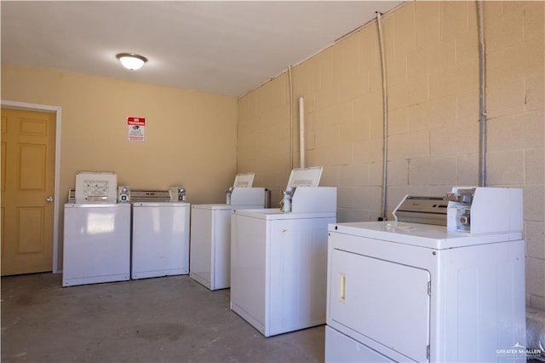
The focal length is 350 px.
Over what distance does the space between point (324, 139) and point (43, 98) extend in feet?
11.7

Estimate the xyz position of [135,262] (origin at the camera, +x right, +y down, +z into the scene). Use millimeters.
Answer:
(-1666, 991, 4207)

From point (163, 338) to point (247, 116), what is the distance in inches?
139

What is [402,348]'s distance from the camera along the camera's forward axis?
5.35 feet

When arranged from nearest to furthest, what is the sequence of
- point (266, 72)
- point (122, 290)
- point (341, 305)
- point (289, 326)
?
point (341, 305) → point (289, 326) → point (122, 290) → point (266, 72)

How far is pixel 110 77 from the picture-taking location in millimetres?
4676

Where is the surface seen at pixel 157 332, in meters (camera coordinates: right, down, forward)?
(-0.89, 1.17, 2.68)

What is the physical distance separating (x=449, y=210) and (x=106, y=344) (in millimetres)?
2442

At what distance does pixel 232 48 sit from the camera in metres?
3.70

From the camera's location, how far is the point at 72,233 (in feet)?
12.8

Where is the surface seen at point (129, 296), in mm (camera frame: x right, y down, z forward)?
(-1480, 1188, 3580)

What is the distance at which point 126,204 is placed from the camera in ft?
13.6

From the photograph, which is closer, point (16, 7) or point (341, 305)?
point (341, 305)

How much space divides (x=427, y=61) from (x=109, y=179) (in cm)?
394

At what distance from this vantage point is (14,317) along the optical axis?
2.95m

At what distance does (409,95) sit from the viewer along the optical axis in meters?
2.73

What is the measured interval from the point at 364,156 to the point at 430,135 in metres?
0.69

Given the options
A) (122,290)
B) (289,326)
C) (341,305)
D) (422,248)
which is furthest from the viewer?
(122,290)

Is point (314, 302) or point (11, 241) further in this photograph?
point (11, 241)

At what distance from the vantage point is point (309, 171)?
10.8ft

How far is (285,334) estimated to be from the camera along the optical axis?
2.67 meters

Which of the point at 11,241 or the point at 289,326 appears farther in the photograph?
the point at 11,241

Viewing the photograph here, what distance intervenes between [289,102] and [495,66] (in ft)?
7.85
